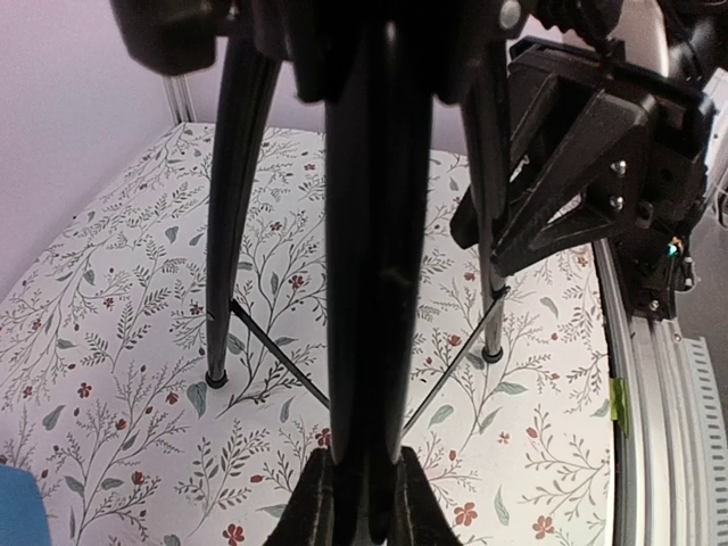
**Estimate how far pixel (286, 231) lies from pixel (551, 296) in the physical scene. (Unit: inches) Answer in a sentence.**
The direct distance between pixel (551, 296) and pixel (286, 231) works out to 11.9 inches.

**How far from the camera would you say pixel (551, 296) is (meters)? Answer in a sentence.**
Pixel (551, 296) appears at a camera distance of 0.373 meters.

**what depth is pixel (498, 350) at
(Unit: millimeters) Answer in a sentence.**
Pixel (498, 350) lies at roughly 324 millimeters from the camera.

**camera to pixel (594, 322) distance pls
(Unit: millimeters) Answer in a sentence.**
In this image, the depth of pixel (594, 322) is roughly 348 millimeters.

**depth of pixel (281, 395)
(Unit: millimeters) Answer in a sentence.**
The range from the camera to pixel (281, 395) is 304 millimeters.

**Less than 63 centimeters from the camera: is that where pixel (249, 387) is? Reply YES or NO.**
YES.

